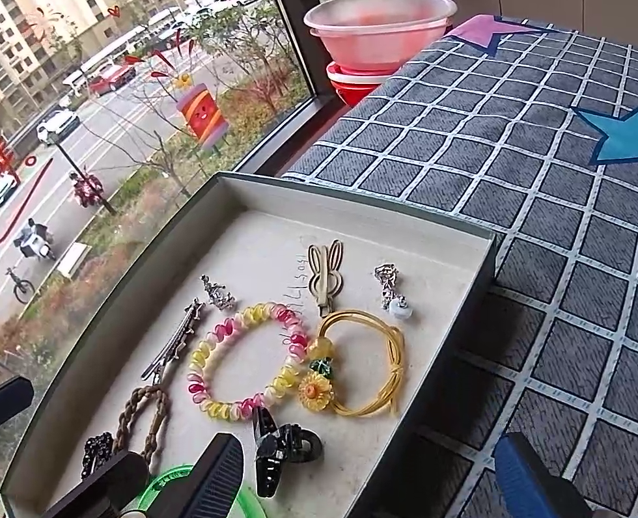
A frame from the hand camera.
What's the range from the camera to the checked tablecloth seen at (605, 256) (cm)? Approximately 19.0 cm
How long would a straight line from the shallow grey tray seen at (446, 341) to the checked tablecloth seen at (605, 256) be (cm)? Approximately 12.4 cm
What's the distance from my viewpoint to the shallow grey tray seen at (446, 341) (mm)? Approximately 156 mm
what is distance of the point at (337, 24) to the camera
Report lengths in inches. Approximately 40.6 in
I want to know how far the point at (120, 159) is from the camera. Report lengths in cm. Approximately 82.6 cm
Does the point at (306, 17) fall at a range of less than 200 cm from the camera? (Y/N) Y
